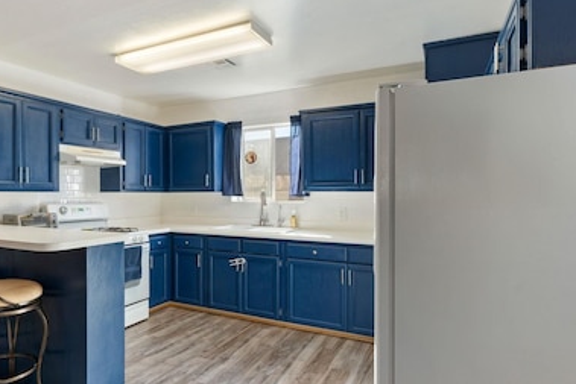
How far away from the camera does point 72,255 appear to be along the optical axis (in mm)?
2126

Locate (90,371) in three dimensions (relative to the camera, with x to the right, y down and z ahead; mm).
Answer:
(-1142, 1037, 2111)

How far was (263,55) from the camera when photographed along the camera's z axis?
11.4ft

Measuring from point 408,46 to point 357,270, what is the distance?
6.31 ft

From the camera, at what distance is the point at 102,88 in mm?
4207

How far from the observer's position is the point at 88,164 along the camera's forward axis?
151 inches

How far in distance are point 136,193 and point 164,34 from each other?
242 centimetres

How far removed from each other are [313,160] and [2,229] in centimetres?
291

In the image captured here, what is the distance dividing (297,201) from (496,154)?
3.02 metres

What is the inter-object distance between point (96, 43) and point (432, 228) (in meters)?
2.71

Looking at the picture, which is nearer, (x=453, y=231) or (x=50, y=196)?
(x=453, y=231)

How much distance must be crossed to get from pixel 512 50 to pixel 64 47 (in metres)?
3.02

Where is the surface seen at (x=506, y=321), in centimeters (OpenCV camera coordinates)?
(80, 49, 170)

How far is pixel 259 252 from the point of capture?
4054 millimetres

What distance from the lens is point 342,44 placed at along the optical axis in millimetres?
3349

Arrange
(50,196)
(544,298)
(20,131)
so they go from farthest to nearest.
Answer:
(50,196)
(20,131)
(544,298)

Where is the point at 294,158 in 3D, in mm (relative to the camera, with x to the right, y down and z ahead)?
(21, -368, 4536)

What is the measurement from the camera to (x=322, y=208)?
14.8ft

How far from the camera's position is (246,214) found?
4.86 m

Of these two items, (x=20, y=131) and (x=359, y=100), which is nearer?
(x=20, y=131)

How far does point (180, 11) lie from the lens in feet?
8.29

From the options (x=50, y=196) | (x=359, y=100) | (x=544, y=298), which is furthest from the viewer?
(x=359, y=100)

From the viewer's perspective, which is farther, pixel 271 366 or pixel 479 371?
pixel 271 366
